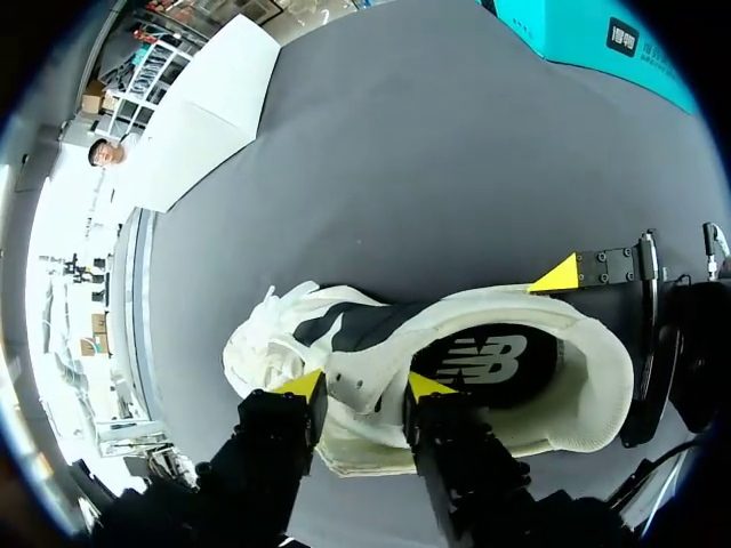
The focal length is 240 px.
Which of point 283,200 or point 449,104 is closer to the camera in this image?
point 449,104

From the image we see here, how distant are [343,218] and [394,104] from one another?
0.133m

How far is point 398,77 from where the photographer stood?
195 mm

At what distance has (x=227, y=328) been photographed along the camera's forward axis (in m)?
0.276

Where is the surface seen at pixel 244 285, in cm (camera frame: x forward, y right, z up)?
(26.2, -14.1, -0.7)

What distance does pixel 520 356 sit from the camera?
11.3cm

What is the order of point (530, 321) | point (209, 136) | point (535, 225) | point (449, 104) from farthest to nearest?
point (209, 136), point (449, 104), point (535, 225), point (530, 321)

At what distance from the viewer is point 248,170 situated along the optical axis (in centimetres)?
28.1

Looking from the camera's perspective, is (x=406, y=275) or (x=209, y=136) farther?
(x=209, y=136)

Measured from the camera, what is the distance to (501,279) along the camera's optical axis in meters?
0.153

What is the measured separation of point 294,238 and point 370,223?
0.083 m

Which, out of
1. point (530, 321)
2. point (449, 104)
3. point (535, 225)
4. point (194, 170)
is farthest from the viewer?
point (194, 170)

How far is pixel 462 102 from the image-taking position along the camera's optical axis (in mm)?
167

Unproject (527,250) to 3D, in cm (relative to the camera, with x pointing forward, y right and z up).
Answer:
(14.5, 11.9, 2.1)

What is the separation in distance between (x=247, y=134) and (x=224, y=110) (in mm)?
54

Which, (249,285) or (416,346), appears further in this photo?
(249,285)

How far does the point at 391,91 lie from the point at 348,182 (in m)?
0.117

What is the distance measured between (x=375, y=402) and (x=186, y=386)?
0.459 m

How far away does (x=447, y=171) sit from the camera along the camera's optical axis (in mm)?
173

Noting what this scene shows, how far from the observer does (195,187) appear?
357mm

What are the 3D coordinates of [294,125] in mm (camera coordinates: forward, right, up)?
(252, -88, 196)

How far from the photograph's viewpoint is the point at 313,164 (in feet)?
0.757

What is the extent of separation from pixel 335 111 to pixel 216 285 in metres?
0.273
